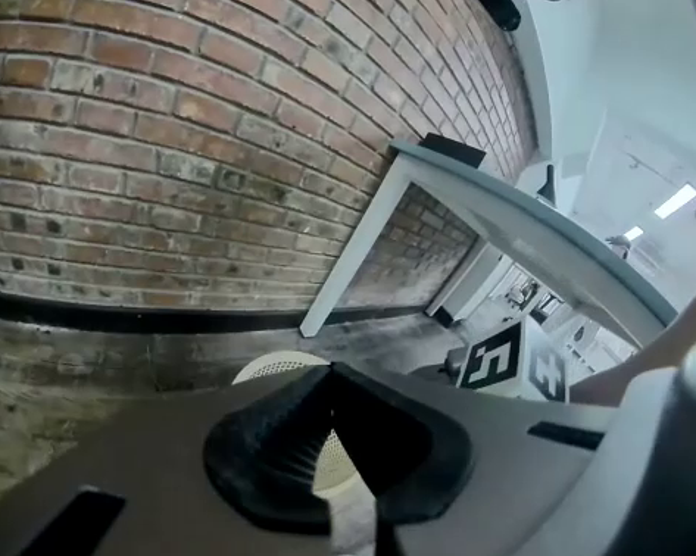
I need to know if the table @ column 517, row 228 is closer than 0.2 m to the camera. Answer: no
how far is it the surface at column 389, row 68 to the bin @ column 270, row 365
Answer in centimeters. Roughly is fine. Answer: 72 cm
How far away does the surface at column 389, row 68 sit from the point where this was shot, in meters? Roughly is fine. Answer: 0.40 m
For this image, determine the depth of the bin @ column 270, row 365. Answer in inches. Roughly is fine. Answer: 16 in
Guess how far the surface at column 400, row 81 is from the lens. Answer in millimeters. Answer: 438 mm
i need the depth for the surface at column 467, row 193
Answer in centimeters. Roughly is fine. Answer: 43 cm
